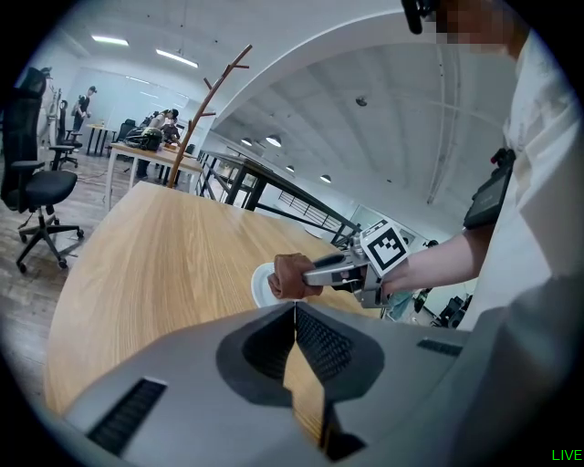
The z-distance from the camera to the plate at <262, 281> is 0.3 m.
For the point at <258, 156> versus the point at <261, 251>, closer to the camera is the point at <261, 251>.
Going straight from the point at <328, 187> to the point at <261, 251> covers 6.0 m.
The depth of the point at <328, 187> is 5.8 m.
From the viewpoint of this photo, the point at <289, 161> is 6.3 m away.
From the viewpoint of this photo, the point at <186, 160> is 1.4 m away.
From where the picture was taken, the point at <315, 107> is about 2.8 m away.
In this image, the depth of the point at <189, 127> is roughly 0.5 m.
